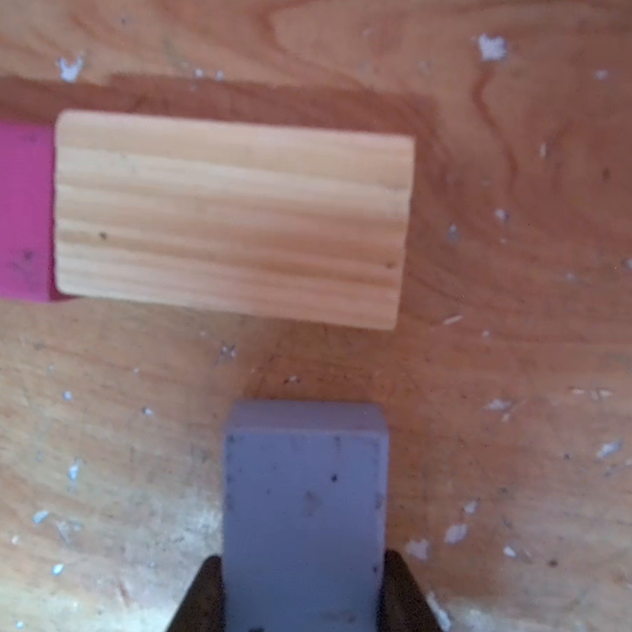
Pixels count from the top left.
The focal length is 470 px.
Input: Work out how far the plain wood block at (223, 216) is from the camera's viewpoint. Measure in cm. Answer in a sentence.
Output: The plain wood block at (223, 216) is at a depth of 7.8 centimeters.
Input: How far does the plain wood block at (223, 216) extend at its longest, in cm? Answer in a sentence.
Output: The true length of the plain wood block at (223, 216), not its pixel size, is 6.0 centimeters.
